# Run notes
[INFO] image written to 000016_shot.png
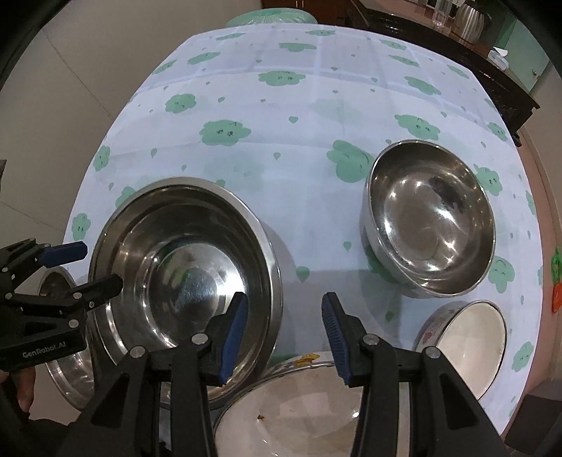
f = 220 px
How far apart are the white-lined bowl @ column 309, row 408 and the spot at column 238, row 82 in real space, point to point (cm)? 41.5 cm.
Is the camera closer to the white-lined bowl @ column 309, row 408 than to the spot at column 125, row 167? Yep.
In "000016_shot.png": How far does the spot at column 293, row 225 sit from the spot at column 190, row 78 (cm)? 33.2 cm.
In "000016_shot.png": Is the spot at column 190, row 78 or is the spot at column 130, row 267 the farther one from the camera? The spot at column 190, row 78.
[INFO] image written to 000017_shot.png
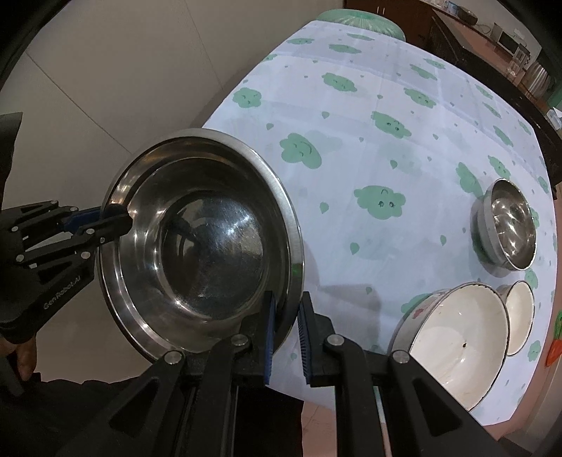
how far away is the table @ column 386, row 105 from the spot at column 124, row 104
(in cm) 54.7 cm.
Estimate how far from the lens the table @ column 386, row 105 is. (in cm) 27.6 cm.
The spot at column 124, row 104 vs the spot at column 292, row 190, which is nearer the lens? The spot at column 292, row 190.
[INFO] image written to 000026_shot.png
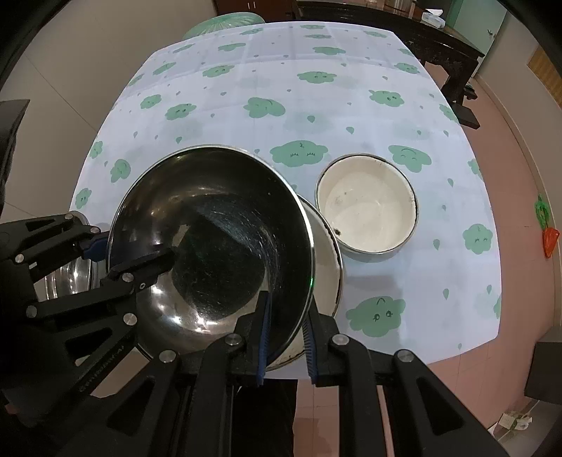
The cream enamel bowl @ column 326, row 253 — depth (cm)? 15.6 cm.
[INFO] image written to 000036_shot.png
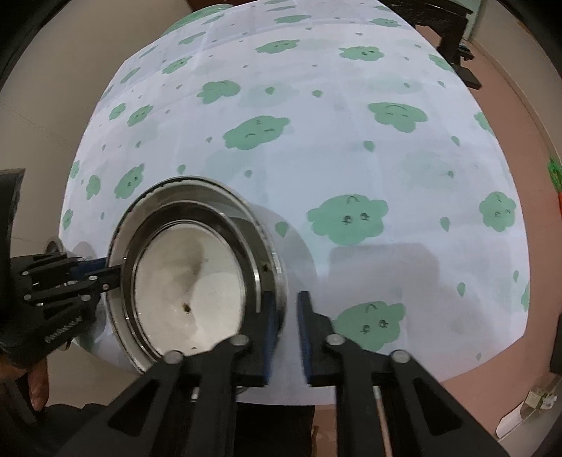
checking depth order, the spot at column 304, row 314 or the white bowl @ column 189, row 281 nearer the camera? The spot at column 304, row 314.
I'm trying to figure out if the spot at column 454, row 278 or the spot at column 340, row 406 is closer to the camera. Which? The spot at column 340, row 406.
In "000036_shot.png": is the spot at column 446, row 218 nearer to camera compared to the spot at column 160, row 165 Yep.
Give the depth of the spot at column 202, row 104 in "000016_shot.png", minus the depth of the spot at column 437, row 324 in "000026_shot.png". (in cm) 4.9 cm.
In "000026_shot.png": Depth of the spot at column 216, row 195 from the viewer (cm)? 13.3 cm.
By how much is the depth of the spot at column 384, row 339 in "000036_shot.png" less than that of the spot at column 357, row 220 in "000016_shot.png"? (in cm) 3.7 cm.
